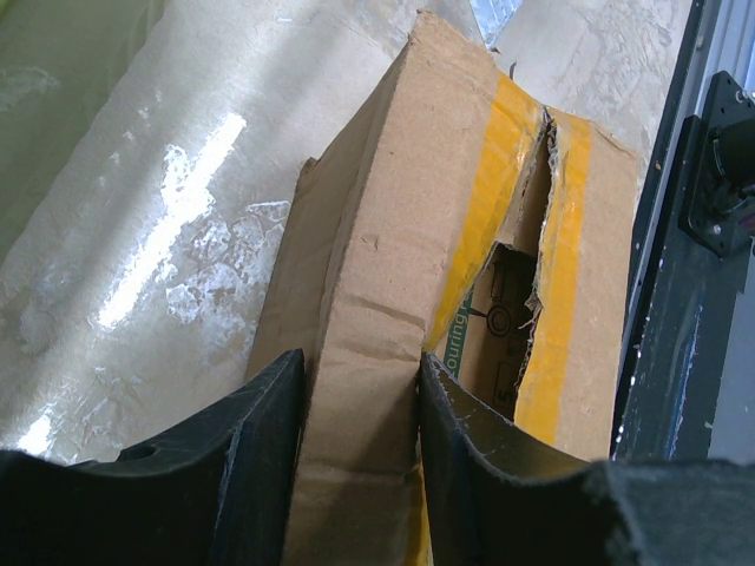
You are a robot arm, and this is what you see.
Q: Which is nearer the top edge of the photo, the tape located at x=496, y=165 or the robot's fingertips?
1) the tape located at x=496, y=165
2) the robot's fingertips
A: 1
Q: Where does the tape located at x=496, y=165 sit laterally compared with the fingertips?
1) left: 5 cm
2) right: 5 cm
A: 2
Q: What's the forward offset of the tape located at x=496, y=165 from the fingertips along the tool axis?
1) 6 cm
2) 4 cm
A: 1
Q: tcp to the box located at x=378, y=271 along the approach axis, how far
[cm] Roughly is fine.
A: 1 cm
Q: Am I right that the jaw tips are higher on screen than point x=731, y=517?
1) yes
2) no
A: 1
